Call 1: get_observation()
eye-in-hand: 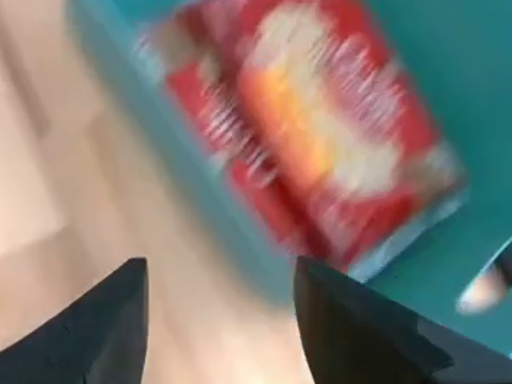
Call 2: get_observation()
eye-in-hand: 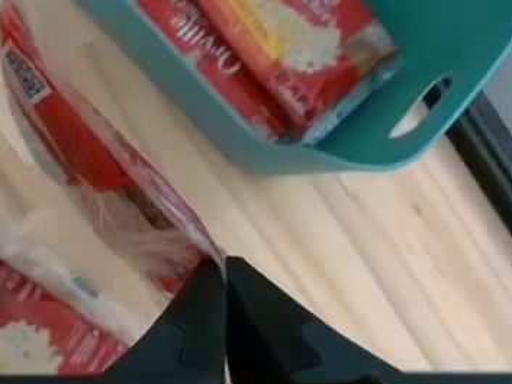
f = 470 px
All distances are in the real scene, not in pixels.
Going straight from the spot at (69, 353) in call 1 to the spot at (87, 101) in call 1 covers twenty-two centimetres.
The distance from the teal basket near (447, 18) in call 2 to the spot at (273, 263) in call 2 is twenty centimetres.
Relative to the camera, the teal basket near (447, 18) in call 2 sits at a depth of thirty-three centimetres.
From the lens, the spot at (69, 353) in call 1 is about six centimetres away.
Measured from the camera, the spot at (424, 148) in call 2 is twenty-six centimetres away.
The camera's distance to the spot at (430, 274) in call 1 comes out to twenty-seven centimetres.
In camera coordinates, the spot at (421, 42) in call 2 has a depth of thirty-five centimetres.
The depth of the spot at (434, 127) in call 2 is twenty-seven centimetres.
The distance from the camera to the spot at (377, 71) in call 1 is twenty-eight centimetres.
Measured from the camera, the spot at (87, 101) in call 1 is twenty-five centimetres away.
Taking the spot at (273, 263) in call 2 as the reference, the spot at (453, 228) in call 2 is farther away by seven centimetres.
